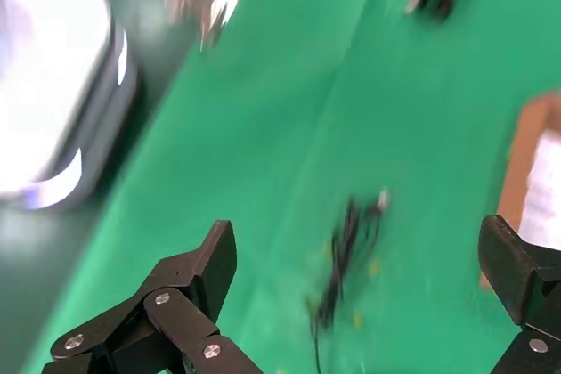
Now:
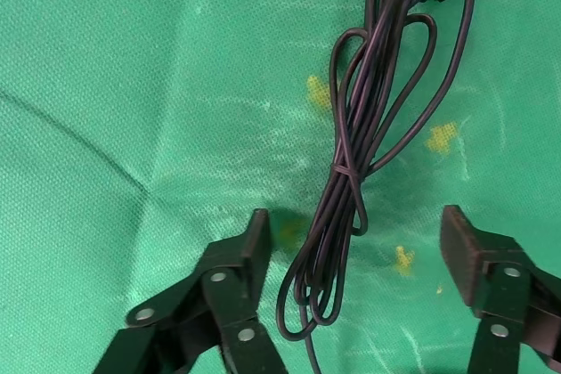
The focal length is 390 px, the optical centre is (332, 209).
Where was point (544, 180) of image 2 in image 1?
[420, 251]
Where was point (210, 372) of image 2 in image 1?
[260, 325]
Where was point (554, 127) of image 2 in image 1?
[423, 229]
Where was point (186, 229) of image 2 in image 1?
[263, 253]
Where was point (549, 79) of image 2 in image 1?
[421, 209]
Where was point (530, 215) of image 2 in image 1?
[413, 267]
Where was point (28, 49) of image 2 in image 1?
[220, 173]
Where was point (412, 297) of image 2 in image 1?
[358, 300]
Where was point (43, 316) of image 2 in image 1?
hidden
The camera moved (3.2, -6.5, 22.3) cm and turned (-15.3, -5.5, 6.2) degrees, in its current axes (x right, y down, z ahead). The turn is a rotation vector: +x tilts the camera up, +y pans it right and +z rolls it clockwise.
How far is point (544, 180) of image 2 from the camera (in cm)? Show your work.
Match in image 1: (420, 251)
Lens distortion: small
Without the rotation = (420, 251) rotated by (15.3, 5.5, -6.2) degrees = (460, 134)
Parallax in x = 460 - 544 = -84 px
Pixels from centre = 460 - 332 = 128 px
Depth = (focal length * move right - pixels from centre * move ahead) / parallax = (390 * 3.2 - 128 * 22.3) / (-84) = (1248 - 2854.4) / (-84) = -1606.4 / (-84) = 19.1 cm
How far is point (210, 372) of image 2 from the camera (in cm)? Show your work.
Match in image 1: (260, 325)
Lens distortion: small
Without the rotation = (260, 325) rotated by (15.3, 5.5, -6.2) degrees = (307, 222)
Parallax in y = 222 - 372 = -150 px
Pixels from centre = 222 - 209 = 13 px
Depth = (focal length * move down - pixels from centre * move ahead) / parallax = (390 * (-6.5) - 13 * 22.3) / (-150) = (-2535 - 289.9) / (-150) = -2824.9 / (-150) = 18.8 cm
